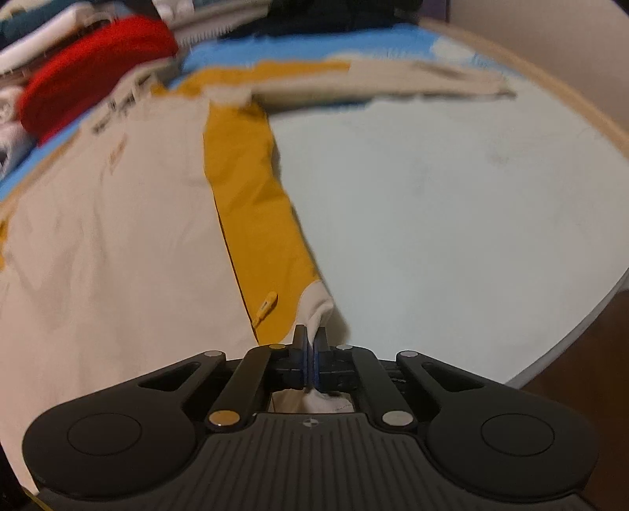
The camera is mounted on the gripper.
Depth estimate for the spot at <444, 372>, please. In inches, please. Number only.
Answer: 3.0
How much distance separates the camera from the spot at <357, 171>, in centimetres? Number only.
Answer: 25.7
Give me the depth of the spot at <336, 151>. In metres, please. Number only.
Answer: 0.280
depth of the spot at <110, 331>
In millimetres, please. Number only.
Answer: 199
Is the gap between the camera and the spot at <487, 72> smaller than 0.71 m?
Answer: Yes.
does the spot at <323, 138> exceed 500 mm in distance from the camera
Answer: No.
